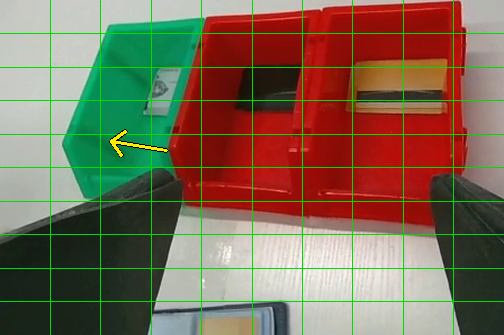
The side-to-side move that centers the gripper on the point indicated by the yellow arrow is 20.4 centimetres to the left.
